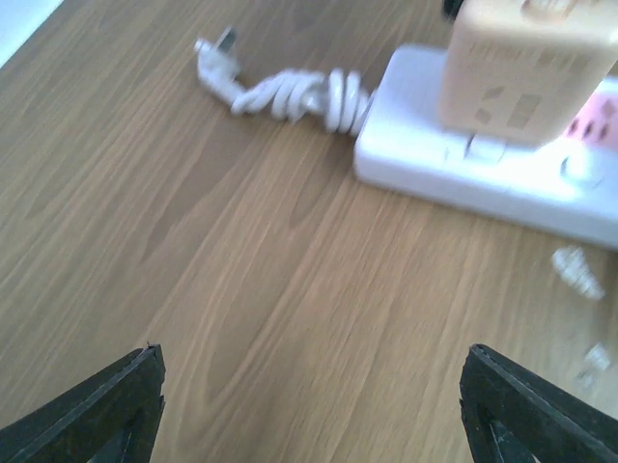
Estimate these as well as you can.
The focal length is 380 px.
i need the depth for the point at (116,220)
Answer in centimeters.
23.0 cm
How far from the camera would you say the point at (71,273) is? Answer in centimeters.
22.0 cm
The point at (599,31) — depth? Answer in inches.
4.9 in
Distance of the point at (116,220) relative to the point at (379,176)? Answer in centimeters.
15.9 cm
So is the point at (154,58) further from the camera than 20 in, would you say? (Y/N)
N
